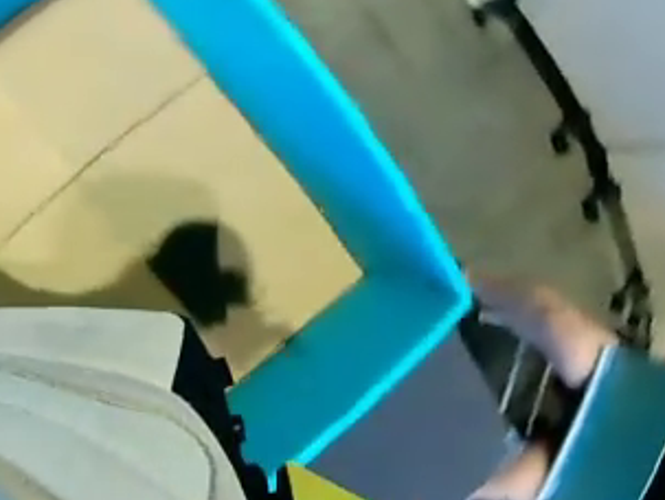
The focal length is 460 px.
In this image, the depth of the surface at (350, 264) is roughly 39.2 cm.
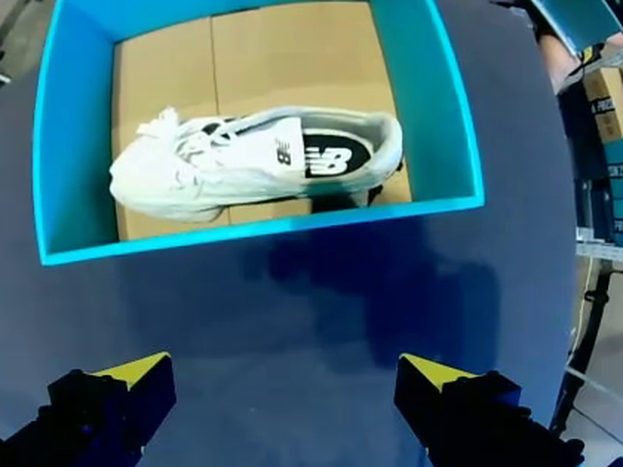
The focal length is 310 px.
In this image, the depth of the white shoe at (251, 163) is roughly 24.4 cm.
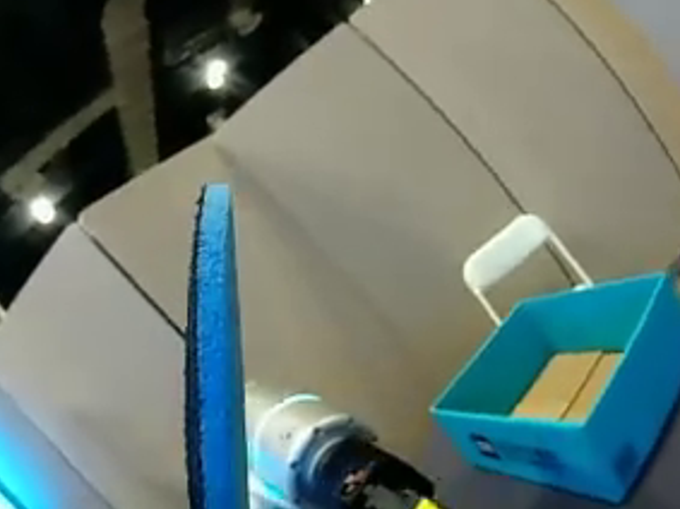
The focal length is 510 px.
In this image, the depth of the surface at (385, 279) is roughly 216.3 cm.
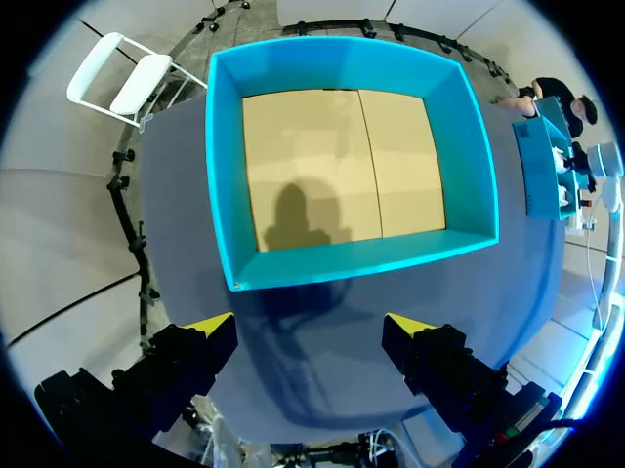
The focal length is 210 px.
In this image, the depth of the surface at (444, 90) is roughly 23.5 cm.
